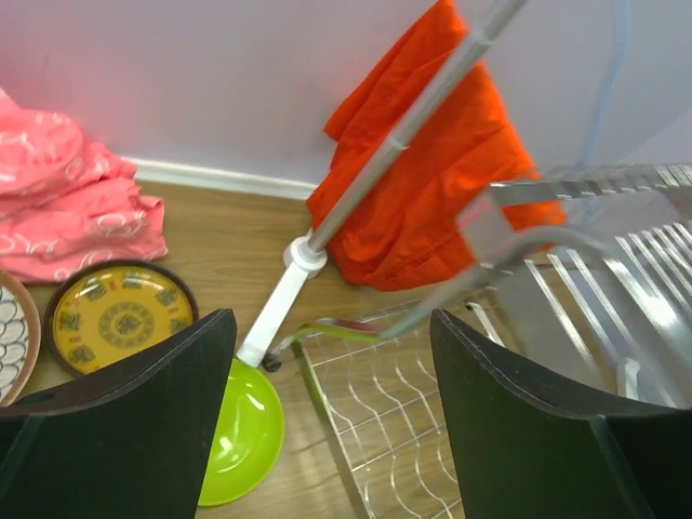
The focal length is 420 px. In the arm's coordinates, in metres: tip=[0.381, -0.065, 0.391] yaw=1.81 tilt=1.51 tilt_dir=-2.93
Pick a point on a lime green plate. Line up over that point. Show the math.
Lime green plate: at (251, 426)
Going straight down, the gripper lands at: (175, 478)
Offset right in the image ≈ 0.068 m
Offset up in the image ≈ 0.058 m
Image right, in the arm's axes = (cos(yaw), sin(yaw)) = (cos(1.81), sin(1.81)) = (-0.237, 0.972)
Image up, in the arm's axes = (-sin(yaw), cos(yaw)) = (-0.972, -0.237)
Move = offset right × image right + offset up × image up = 0.068 × (-0.237, 0.972) + 0.058 × (-0.972, -0.237) = (-0.072, 0.052) m
Goal = tip + move = (0.381, -0.065) + (-0.072, 0.052) = (0.309, -0.013) m
Distance to move = √((-0.072)² + 0.052²) = 0.089 m
Already lined up (within 0.02 m)? 0.089 ≥ 0.02, so no
